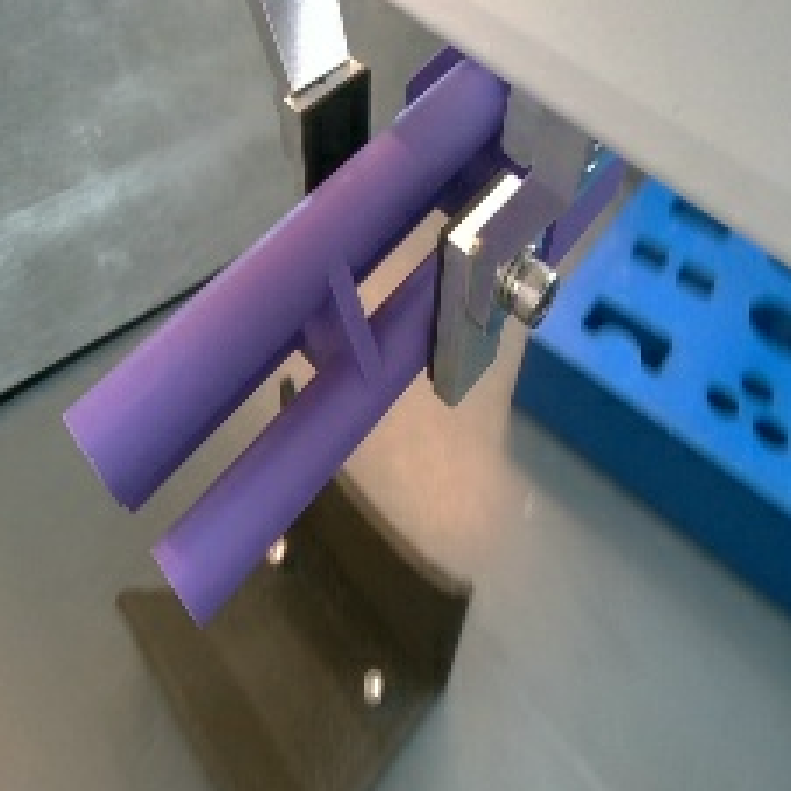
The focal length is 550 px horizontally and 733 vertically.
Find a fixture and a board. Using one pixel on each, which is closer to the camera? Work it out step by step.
Fixture: pixel (316, 659), depth: about 27.0 cm
Board: pixel (701, 344), depth: about 33.9 cm
Comparison: 27.0 < 33.9
Closer: fixture
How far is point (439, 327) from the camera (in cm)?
12.3
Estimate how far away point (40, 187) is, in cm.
37.2
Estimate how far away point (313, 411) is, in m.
0.113
